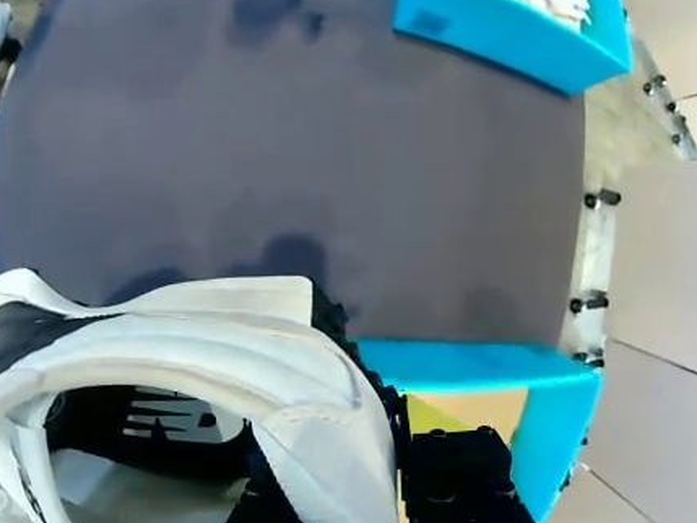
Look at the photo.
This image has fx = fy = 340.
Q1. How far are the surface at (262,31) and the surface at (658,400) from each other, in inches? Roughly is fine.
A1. ~67 inches

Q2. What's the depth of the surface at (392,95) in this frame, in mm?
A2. ~385 millimetres

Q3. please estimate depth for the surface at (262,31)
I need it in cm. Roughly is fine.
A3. ~35 centimetres

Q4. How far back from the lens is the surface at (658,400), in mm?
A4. ~883 millimetres

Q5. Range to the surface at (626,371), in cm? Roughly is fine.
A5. ~110 centimetres

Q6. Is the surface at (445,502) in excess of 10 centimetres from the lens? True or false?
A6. False

